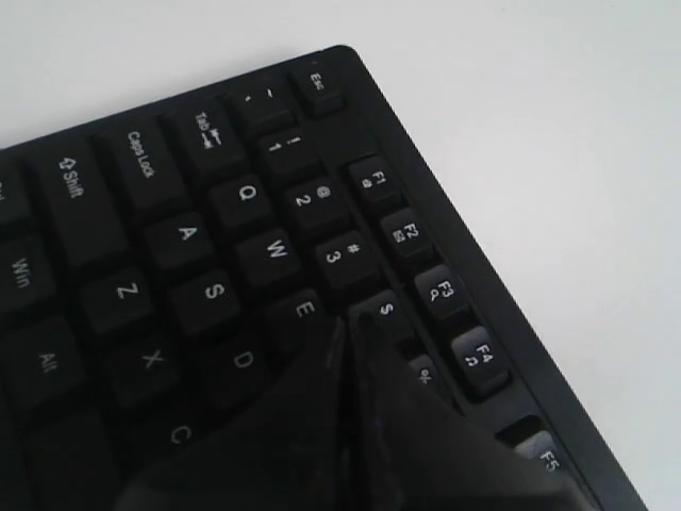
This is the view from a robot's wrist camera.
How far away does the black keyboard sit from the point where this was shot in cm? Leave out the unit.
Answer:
13.6
